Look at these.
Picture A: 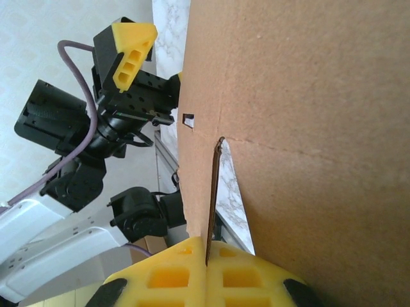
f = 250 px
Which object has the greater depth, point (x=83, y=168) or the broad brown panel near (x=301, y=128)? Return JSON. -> {"result": "point (x=83, y=168)"}
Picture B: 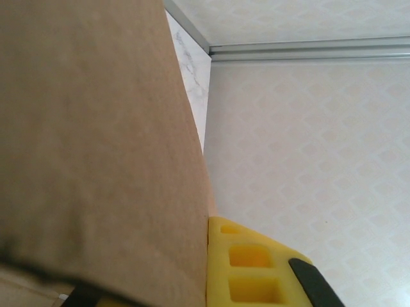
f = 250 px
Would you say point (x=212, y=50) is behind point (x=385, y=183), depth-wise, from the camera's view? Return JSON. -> {"result": true}
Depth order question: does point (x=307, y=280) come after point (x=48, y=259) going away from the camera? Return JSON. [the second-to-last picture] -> {"result": false}
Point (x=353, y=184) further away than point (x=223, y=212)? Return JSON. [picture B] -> {"result": false}
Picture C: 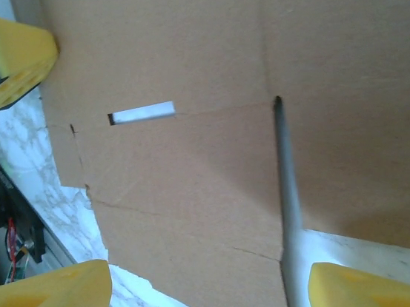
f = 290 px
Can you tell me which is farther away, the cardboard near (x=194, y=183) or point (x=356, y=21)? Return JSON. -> {"result": "cardboard near (x=194, y=183)"}
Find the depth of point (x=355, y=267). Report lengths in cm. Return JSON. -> {"result_cm": 9.4}
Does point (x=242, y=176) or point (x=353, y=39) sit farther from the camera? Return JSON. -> {"result": "point (x=242, y=176)"}
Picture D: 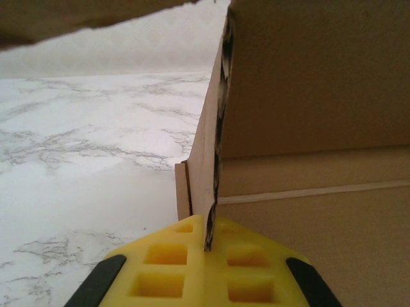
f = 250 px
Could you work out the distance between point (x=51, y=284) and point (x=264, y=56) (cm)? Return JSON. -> {"result_cm": 19.4}
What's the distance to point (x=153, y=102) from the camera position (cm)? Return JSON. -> {"result_cm": 36.8}
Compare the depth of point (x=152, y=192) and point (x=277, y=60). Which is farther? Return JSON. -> {"result": "point (x=152, y=192)"}
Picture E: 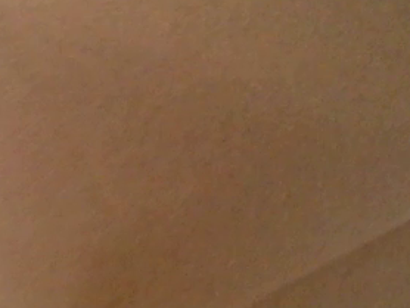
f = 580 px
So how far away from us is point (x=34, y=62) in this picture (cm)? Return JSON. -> {"result_cm": 9.3}
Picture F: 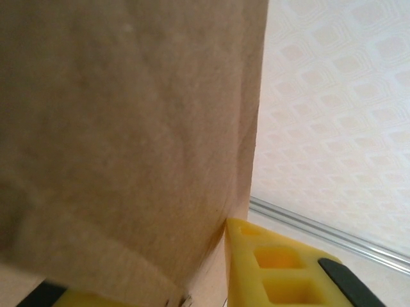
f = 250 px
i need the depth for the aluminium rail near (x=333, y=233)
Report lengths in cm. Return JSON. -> {"result_cm": 66.5}
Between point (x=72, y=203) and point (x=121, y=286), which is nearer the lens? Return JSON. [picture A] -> {"result": "point (x=121, y=286)"}
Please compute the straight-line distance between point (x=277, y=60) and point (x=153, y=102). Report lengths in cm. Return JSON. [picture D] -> {"result_cm": 29.1}
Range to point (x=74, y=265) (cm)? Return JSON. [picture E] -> {"result_cm": 9.6}
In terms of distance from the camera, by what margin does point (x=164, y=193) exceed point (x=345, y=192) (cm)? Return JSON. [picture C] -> {"result_cm": 6.4}
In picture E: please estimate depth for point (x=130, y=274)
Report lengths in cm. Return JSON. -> {"result_cm": 9.8}
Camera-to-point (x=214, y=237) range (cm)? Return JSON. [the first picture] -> {"result_cm": 41.3}
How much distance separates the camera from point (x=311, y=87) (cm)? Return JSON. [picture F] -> {"result_cm": 36.9}
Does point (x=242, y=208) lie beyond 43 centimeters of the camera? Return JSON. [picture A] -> {"result": false}
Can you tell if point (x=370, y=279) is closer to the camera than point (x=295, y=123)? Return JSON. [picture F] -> {"result": false}
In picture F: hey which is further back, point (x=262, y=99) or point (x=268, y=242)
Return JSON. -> {"result": "point (x=262, y=99)"}
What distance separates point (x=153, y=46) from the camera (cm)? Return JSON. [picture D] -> {"result_cm": 46.1}
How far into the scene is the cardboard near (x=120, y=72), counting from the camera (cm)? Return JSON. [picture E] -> {"result_cm": 9.6}
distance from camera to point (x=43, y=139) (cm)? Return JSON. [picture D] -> {"result_cm": 29.4}
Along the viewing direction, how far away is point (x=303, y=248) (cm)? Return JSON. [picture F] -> {"result_cm": 6.9}
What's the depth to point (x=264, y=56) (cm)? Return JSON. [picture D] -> {"result_cm": 9.5}
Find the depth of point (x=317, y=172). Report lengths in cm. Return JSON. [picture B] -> {"result_cm": 53.8}
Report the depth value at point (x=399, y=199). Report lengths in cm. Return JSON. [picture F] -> {"result_cm": 45.9}
